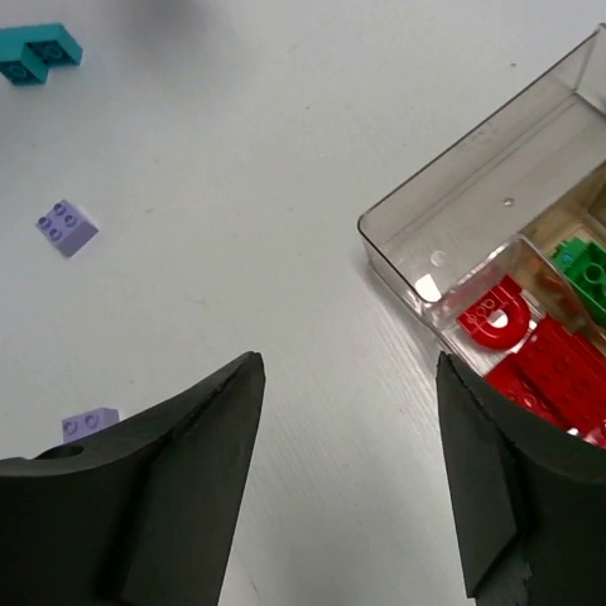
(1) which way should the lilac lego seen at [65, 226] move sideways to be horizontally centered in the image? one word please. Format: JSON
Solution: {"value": "right"}
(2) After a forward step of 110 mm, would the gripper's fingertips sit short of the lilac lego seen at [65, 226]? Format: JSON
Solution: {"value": true}
